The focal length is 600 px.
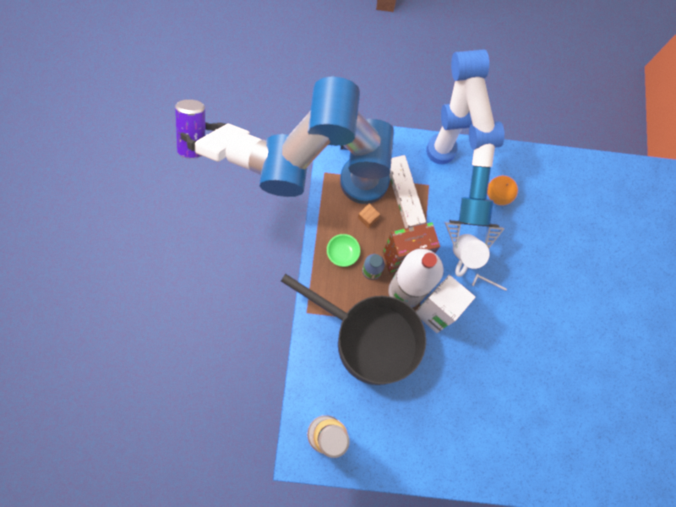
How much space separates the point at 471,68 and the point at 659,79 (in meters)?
1.54

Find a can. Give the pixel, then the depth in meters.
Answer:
(333, 440), 1.018 meters

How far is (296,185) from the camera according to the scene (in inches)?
50.46

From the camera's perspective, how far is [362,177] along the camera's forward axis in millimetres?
1429

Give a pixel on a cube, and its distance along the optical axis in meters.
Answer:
(368,215), 1.523 meters

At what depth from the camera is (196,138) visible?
54.43 inches

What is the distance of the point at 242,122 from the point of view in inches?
94.06

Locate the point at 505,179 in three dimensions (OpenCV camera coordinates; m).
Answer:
(0.427, -0.188, 1.534)

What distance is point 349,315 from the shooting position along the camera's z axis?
144.3cm

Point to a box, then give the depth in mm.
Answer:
(406, 193), 1545 mm

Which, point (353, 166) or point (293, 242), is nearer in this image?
point (353, 166)

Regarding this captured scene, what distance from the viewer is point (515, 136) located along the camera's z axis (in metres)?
2.43

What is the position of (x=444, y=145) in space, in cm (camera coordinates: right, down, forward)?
(27.1, -27.5, 153.9)

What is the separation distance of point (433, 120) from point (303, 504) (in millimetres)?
1525

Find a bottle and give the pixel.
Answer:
[416,276]

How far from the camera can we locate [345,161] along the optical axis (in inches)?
63.06

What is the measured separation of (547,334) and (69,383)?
159.3cm

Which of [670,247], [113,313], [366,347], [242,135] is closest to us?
[242,135]

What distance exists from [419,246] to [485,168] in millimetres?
243

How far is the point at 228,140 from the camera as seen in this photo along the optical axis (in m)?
1.35

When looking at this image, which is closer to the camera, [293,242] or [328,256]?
[328,256]
